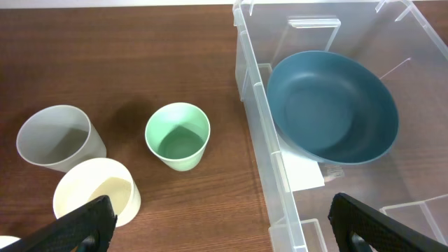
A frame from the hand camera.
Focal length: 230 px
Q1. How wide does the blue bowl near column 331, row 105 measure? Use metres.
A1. 0.203 metres

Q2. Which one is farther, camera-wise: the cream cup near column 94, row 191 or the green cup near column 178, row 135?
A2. The green cup

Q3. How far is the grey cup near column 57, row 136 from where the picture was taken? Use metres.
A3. 0.303 metres

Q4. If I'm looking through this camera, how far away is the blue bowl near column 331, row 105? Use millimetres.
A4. 407 millimetres

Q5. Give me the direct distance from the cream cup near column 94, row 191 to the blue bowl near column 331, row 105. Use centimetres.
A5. 39.6 centimetres

